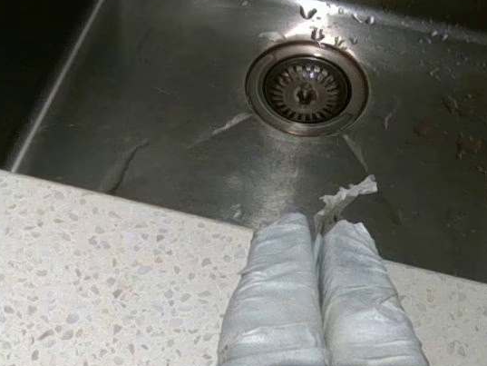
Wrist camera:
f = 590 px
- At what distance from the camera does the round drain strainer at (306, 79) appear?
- 57.7 centimeters
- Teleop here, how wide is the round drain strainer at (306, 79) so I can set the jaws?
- 11.8 centimeters
